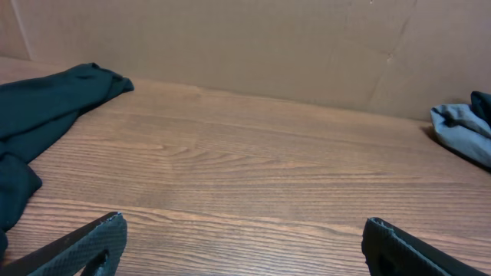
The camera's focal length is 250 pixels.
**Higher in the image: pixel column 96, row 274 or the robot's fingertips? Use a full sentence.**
In the image, the robot's fingertips appear higher than pixel column 96, row 274.

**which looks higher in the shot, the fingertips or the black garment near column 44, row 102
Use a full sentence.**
In the shot, the black garment near column 44, row 102 appears higher than the fingertips.

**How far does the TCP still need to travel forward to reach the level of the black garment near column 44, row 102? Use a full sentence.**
Along where the gripper points, the separation between its tips and the black garment near column 44, row 102 is 295 mm.

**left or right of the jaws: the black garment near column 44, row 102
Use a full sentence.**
Relative to my fingers, the black garment near column 44, row 102 is on my left.

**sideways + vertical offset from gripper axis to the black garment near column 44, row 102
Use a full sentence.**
The sideways and vertical offset from the gripper's axis to the black garment near column 44, row 102 is 311 mm to the left and 45 mm down.

